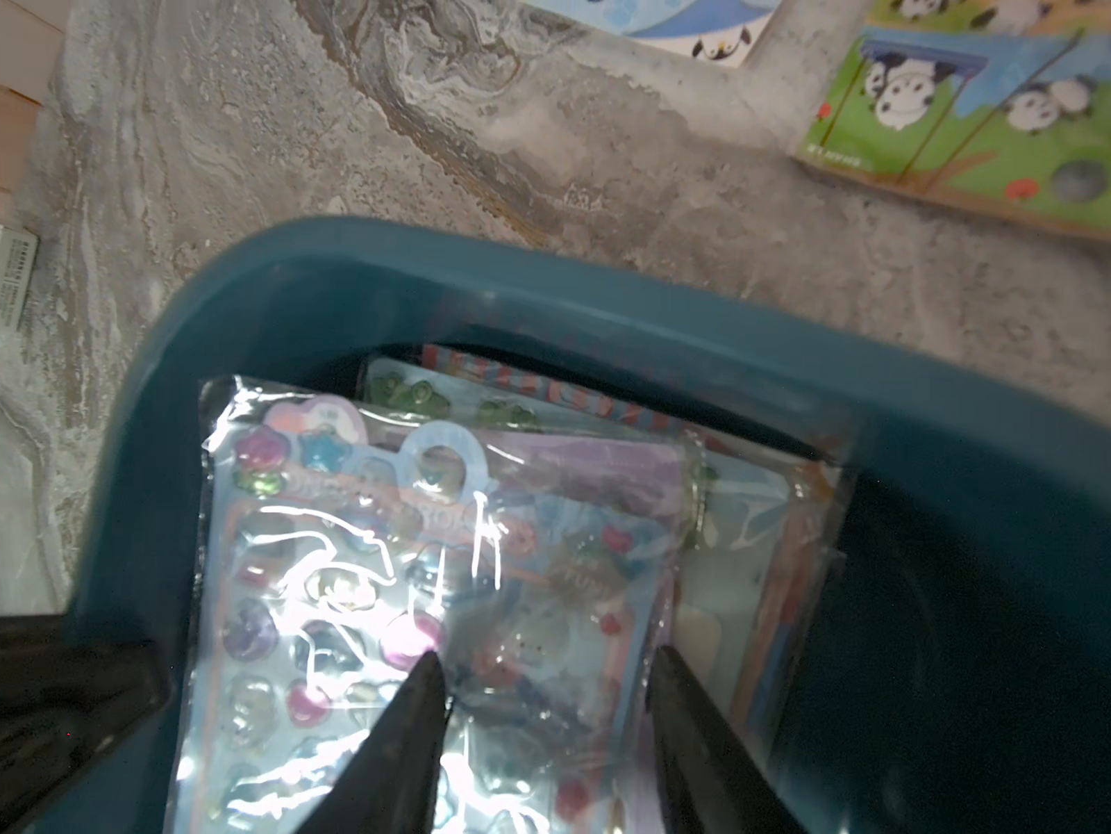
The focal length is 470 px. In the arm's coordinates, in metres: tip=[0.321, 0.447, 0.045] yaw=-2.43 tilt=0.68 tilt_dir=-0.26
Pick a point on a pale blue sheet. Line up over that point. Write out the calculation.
Pale blue sheet: pixel (358, 578)
Spot straight below the gripper: (602, 630)
Offset right in the picture ≈ -0.033 m
Offset up in the picture ≈ 0.020 m
Picture right, in the arm's axes = (cos(yaw), sin(yaw)) = (cos(-2.43), sin(-2.43)) = (-0.757, -0.653)
Picture up, in the arm's axes = (-sin(yaw), cos(yaw)) = (0.653, -0.757)
Move = offset right · picture right + offset up · picture up = -0.033 · (-0.757, -0.653) + 0.020 · (0.653, -0.757) = (0.038, 0.006) m
Goal = tip + move = (0.321, 0.447) + (0.038, 0.006) = (0.359, 0.453) m
Length of the move = √(0.038² + 0.006²) = 0.038 m
Lined up to begin with (within 0.02 m)? 0.038 ≥ 0.02, so no
